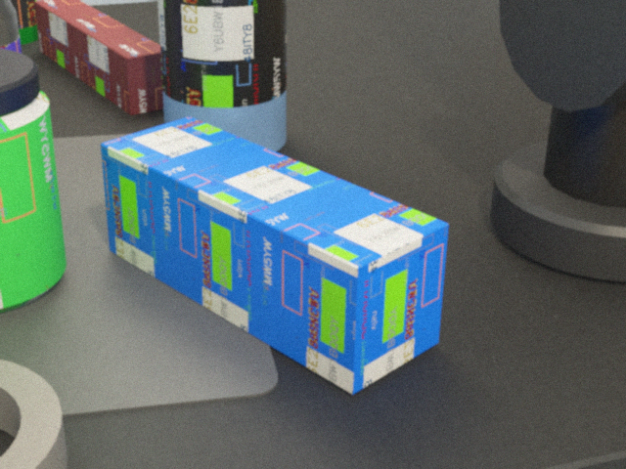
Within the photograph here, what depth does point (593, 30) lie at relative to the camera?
51.5 cm

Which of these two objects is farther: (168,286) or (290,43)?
(290,43)

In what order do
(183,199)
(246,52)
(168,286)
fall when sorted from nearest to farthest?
(183,199)
(168,286)
(246,52)

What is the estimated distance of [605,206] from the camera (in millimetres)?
571

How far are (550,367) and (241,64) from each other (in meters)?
0.303

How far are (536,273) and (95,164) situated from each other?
311mm

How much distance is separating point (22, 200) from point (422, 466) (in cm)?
23.4

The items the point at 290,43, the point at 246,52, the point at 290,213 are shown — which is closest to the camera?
the point at 290,213

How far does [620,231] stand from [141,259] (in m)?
0.262

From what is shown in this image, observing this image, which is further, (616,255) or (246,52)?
(246,52)

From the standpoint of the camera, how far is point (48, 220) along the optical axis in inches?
20.60

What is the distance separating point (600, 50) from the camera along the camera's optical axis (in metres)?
0.514

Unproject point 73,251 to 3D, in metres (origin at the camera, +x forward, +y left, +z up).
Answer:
(0.585, 0.138, -0.010)

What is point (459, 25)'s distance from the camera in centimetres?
102.8

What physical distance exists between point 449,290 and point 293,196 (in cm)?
11.3

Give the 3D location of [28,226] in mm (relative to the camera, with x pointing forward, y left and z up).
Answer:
(510, 143, 4)

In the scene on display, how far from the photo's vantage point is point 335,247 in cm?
45.0

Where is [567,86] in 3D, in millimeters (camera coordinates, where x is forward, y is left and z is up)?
(540, -136, 79)

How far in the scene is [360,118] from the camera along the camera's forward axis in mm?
788

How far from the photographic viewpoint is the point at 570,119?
0.568 metres

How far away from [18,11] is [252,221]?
554 mm

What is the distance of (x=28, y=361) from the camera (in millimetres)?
486
